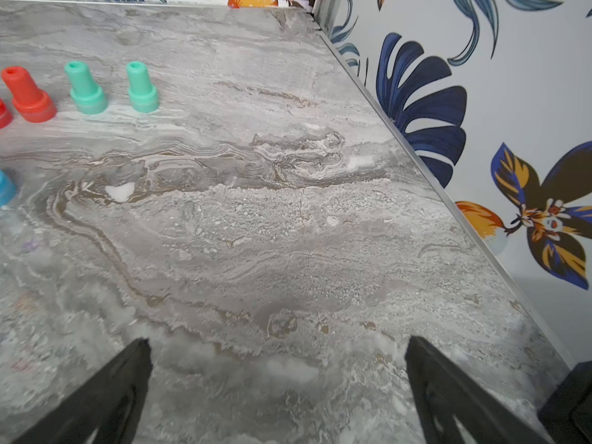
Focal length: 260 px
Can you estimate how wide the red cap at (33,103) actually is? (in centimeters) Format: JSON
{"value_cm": 2.5}

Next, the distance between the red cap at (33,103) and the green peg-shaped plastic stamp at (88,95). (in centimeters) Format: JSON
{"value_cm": 4.1}

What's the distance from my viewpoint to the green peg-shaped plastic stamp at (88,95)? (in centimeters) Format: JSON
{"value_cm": 24.0}

